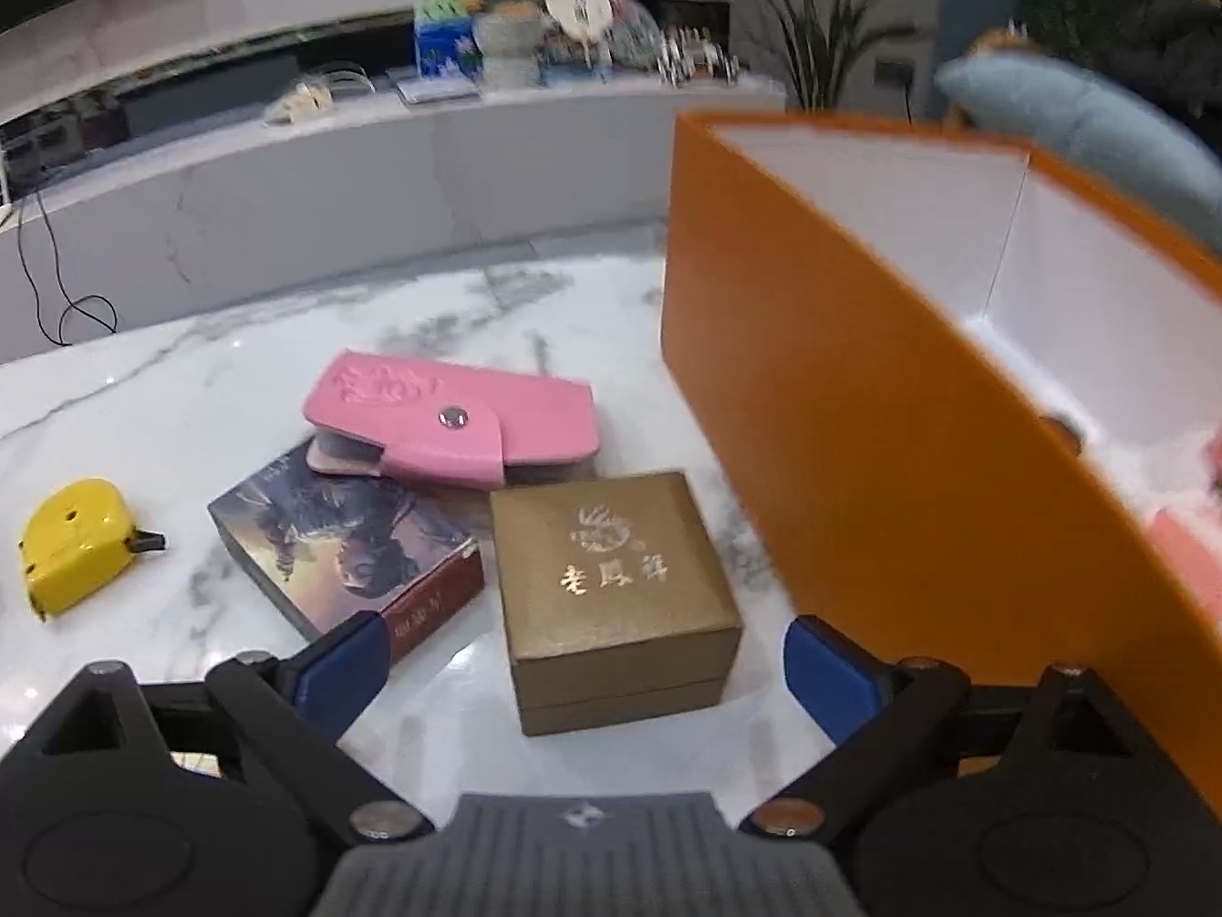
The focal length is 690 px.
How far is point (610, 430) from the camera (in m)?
0.285
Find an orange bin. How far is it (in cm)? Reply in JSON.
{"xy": [882, 307], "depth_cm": 14.9}
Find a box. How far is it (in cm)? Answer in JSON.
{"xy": [624, 624], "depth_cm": 17.0}
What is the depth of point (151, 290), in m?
1.049
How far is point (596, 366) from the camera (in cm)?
31.7
